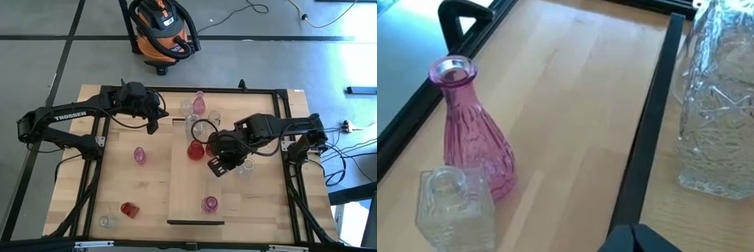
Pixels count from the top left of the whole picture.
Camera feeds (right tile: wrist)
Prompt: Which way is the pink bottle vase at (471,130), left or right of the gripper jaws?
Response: left

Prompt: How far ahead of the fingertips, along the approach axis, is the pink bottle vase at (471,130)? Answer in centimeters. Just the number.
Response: 20.0

